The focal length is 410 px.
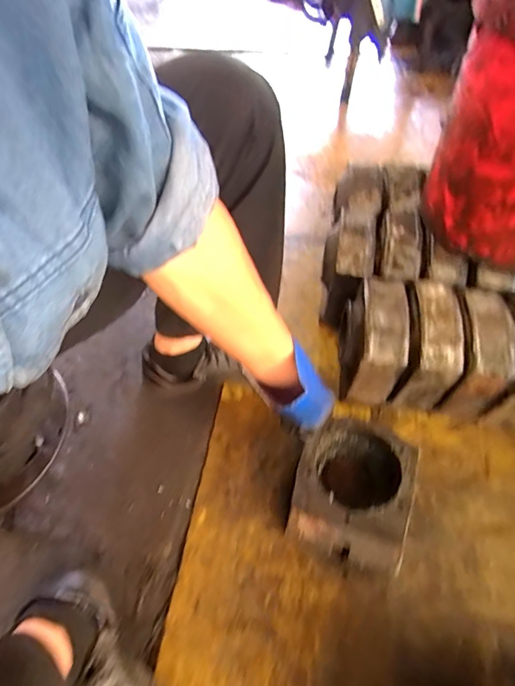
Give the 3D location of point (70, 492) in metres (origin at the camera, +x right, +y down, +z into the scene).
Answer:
(-0.295, 0.235, 0.650)

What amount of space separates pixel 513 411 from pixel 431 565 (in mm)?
268

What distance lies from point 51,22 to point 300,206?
3.080 feet

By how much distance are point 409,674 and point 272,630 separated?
0.591 feet

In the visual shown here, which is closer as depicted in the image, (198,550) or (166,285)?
(166,285)

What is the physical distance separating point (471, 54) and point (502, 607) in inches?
29.24

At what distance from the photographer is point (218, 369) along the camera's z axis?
67.3cm

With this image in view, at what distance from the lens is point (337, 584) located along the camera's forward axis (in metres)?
0.58

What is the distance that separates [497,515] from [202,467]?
458 mm

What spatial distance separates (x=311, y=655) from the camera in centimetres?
53.1

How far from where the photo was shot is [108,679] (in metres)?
0.46

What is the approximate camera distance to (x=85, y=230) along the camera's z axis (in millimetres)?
239

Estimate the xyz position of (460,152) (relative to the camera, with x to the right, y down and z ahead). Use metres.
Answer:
(0.289, -0.272, 0.579)

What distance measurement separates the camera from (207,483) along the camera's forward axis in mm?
648

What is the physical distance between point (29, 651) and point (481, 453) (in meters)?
0.65

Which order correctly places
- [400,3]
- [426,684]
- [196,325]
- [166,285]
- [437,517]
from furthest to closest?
[400,3], [437,517], [426,684], [196,325], [166,285]

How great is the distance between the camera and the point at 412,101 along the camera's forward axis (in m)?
1.29

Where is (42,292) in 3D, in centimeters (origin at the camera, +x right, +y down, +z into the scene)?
(-11.9, -2.8, 22.5)

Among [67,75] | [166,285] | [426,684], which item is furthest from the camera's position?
[426,684]

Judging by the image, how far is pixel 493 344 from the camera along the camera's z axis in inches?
22.73

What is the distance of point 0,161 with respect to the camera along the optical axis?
0.624 feet

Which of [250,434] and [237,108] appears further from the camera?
[250,434]

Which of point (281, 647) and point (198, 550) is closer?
point (281, 647)
